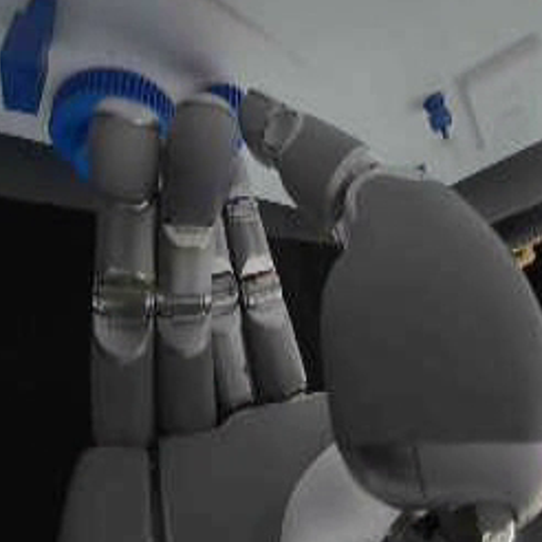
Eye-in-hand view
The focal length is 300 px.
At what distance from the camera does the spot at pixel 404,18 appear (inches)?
Roughly 3.5 inches.
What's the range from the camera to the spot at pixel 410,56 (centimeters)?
10.9 centimeters or so.
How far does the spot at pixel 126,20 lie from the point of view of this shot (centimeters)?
I'd estimate 8.1 centimeters.
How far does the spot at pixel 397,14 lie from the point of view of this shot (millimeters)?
The depth is 87 millimeters.
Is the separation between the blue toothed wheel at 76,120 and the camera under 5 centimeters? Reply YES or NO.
NO
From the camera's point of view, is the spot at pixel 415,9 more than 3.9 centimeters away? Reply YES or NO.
YES
